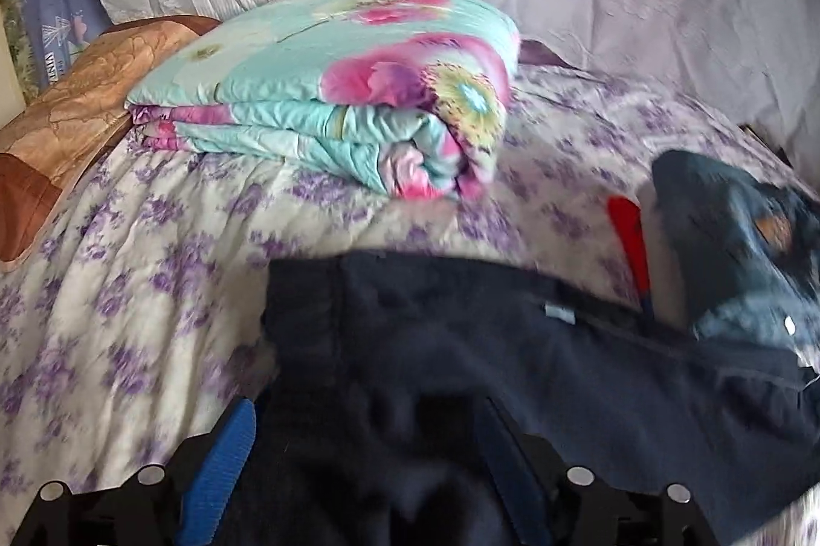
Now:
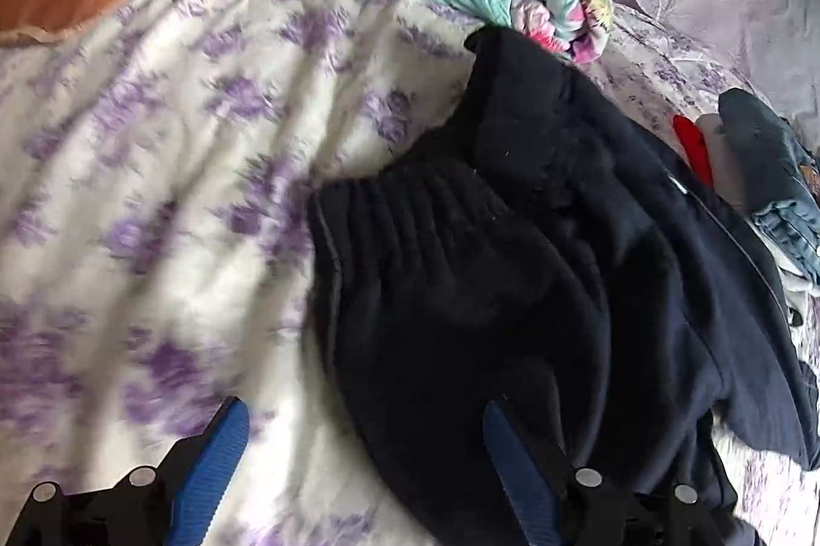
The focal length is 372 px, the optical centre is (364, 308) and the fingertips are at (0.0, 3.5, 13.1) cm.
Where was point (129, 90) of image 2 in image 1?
[55, 359]
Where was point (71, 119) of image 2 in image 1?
[23, 380]
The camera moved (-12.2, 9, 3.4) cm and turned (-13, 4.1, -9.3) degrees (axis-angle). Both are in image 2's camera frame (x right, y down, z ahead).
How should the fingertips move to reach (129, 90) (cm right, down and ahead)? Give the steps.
Match in image 1: (55, 359)
Lens distortion: too large to triangulate
Depth ≈ 17.5 cm
Right of the camera ≈ -15.4 cm
Down from the camera ≈ -14.2 cm
Offset = (right, down, depth) - fingertips = (-15.4, -14.2, 17.5) - (0.0, 3.5, 13.1) = (-15.4, -17.7, 4.4) cm
Is that point where the fingertips would close? no
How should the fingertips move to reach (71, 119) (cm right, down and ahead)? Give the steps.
Match in image 1: (23, 380)
Lens distortion: too large to triangulate
Depth ≈ 16.0 cm
Right of the camera ≈ -19.0 cm
Down from the camera ≈ -12.2 cm
Offset = (right, down, depth) - fingertips = (-19.0, -12.2, 16.0) - (0.0, 3.5, 13.1) = (-19.0, -15.7, 2.9) cm
Is that point where the fingertips would close? no
